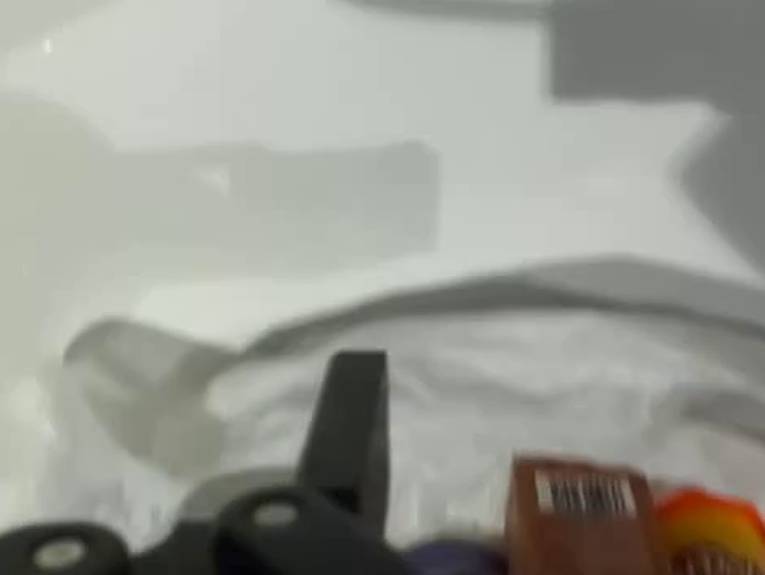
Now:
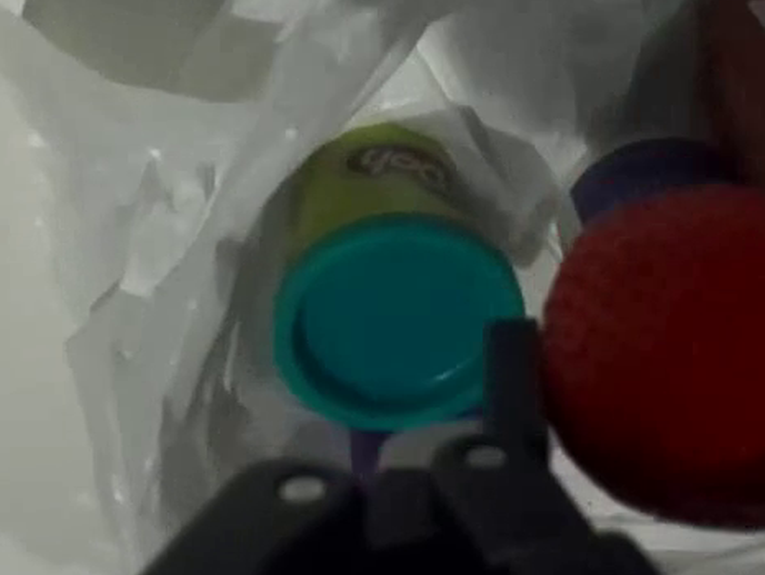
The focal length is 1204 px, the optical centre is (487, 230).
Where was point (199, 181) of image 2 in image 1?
[149, 511]
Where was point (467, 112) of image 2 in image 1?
hidden
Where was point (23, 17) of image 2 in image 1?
[64, 359]
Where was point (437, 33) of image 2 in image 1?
hidden
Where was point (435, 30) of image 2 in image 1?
hidden
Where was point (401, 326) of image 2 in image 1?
out of view
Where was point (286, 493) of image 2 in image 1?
on the gripper
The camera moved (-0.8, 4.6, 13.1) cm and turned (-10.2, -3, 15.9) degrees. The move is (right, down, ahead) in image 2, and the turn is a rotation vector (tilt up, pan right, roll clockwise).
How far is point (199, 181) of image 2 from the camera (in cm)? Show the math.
Match in image 1: (149, 511)
Lens distortion: small
Corrected for the turn = (149, 511) rotated by (10.2, 3, -15.9) degrees = (282, 362)
Shift in y = 362 − 181 = 181 px
Pixels from centre = 362 − 230 = 132 px
Depth = (focal length × move down − pixels from centre × move ahead) / shift = (1204 × 4.6 − 132 × 13.1) / 181 = (5538.4 − 1729.2) / 181 = 3809.2 / 181 = 21.0 cm
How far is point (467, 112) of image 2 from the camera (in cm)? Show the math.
Match in image 1: hidden, so can't triangulate
Depth ≈ 27.0 cm
